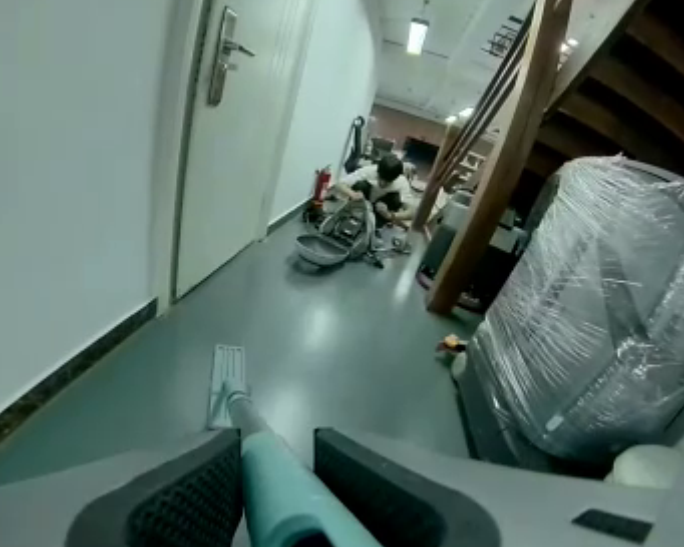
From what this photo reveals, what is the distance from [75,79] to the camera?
17.43 inches

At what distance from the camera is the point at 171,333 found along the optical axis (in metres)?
1.079

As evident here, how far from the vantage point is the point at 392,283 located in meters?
2.267

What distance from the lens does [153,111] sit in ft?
2.409

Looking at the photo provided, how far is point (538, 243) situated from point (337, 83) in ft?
8.203

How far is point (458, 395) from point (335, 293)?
0.886 meters

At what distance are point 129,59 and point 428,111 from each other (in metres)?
5.586

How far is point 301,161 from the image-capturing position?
2.511 metres

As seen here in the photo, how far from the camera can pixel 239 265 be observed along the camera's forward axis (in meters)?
1.774

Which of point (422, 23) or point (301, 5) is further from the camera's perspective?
point (422, 23)

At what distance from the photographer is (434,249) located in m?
2.321

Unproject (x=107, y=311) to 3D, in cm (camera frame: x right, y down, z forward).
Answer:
(-78.2, 12.6, 82.3)

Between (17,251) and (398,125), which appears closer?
(17,251)

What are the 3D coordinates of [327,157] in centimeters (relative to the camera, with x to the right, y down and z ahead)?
(-13.9, -140.8, 357.8)

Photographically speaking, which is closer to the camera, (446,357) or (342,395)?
(342,395)

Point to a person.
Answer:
[380, 187]

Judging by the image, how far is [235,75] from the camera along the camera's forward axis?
1056mm

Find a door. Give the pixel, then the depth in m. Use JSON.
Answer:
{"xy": [233, 99], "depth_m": 1.117}

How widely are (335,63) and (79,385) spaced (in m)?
2.941
